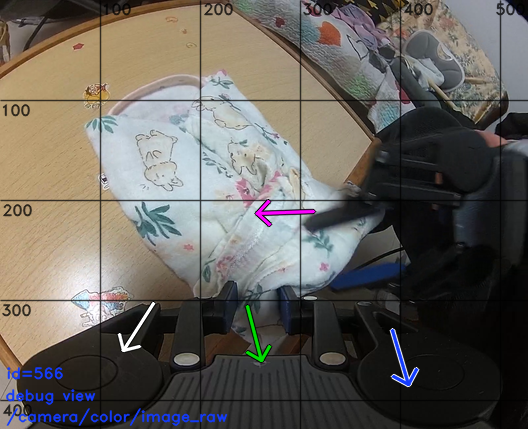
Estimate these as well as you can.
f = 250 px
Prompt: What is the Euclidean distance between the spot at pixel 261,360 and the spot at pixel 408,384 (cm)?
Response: The spot at pixel 408,384 lies at a distance from the spot at pixel 261,360 of about 4.0 cm.

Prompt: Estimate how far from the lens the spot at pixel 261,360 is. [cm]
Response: Measured from the camera, the spot at pixel 261,360 is 6.1 cm away.

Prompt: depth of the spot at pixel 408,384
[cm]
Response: By my estimate, the spot at pixel 408,384 is 4.2 cm from the camera.

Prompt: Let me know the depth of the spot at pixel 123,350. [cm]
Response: Looking through the camera, the spot at pixel 123,350 is about 5.8 cm away.

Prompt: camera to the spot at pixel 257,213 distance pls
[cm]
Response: From the lens, the spot at pixel 257,213 is about 13.4 cm away.

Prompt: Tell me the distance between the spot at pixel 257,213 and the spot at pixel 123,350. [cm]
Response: The estimated distance from the spot at pixel 123,350 to the spot at pixel 257,213 is 9.5 cm.

